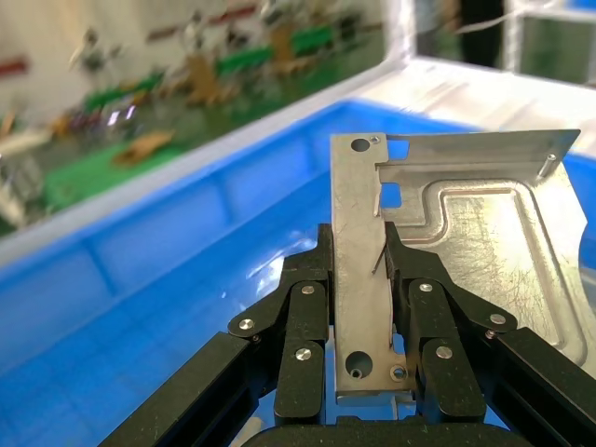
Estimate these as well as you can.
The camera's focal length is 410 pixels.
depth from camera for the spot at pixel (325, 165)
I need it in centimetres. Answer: 51.0 centimeters from the camera.
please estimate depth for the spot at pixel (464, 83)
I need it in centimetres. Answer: 72.4 centimeters.
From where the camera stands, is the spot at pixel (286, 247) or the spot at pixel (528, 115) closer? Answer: The spot at pixel (286, 247) is the nearer one.
